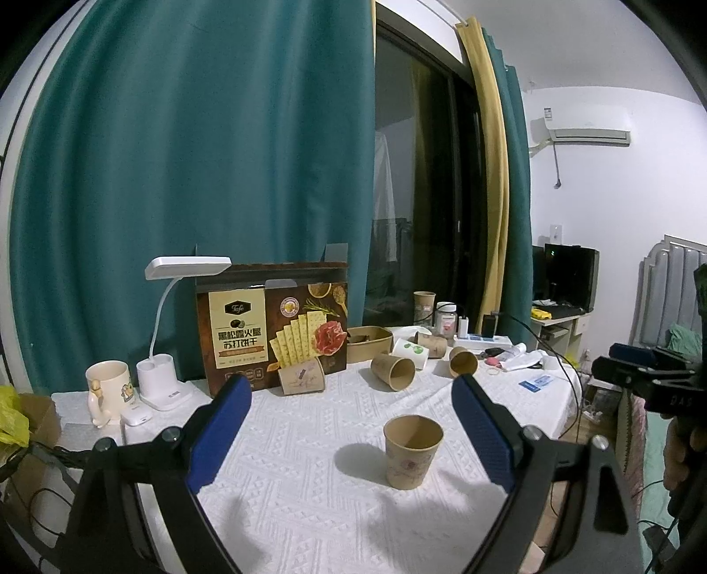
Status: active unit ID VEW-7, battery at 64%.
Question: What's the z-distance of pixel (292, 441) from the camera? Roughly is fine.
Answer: Roughly 38cm from the viewpoint.

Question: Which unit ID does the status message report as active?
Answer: Unit ID VEW-7

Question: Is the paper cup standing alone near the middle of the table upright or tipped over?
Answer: It is standing upright.

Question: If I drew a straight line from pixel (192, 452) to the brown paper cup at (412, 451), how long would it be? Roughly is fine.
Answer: Close to 26cm.

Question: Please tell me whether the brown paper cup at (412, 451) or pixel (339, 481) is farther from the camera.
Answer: Pixel (339, 481).

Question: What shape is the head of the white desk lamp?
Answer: The lamp's head is a long, flat bar with rounded ends.

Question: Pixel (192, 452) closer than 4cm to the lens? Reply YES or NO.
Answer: NO

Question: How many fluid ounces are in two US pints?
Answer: Two US pints contain 32 US fluid ounces.

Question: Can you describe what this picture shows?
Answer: A robot's or hand-held gripper's dark jaws reach over a table with a white cloth, paper cups, a lamp and a cracker box, in a room with green curtains and a wall-mounted air conditioner.

